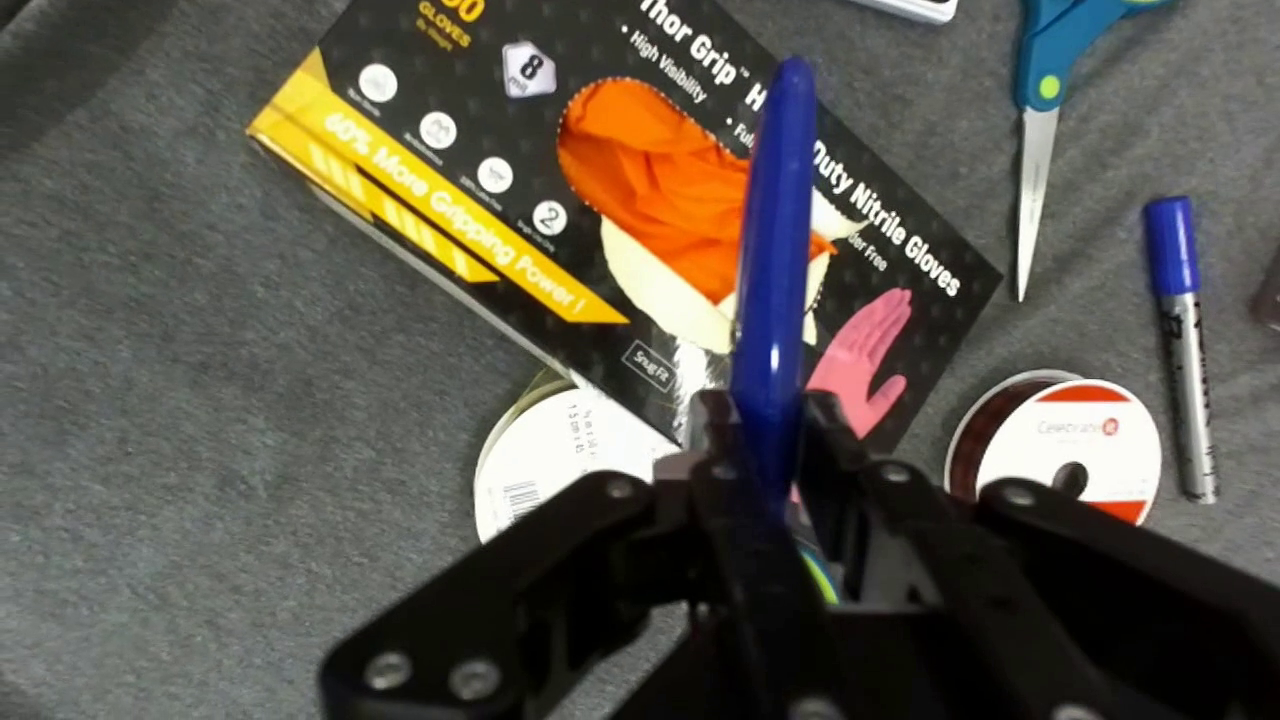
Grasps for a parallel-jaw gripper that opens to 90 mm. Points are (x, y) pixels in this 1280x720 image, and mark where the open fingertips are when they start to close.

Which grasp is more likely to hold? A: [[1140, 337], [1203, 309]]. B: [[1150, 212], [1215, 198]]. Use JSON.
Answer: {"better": "A", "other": "off_balance"}

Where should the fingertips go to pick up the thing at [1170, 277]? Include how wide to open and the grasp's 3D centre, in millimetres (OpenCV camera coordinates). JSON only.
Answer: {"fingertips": [[1140, 387], [1215, 356]], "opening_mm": 46, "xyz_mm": [278, 5, 380]}

